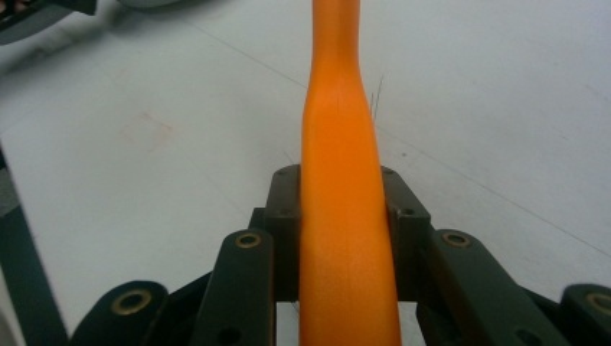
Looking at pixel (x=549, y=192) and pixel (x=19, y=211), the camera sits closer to pixel (x=549, y=192).
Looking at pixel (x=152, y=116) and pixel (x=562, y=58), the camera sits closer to pixel (x=562, y=58).
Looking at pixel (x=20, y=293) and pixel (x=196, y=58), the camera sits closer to pixel (x=20, y=293).
